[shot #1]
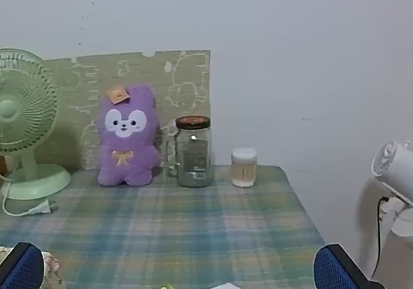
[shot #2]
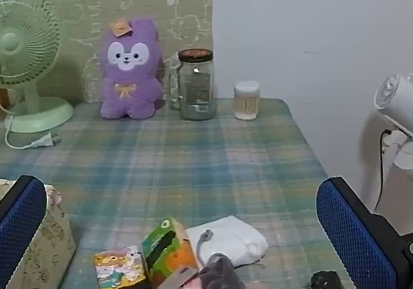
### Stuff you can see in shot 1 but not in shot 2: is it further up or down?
up

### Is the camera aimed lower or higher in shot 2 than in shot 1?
lower

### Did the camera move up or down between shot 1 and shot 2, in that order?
down

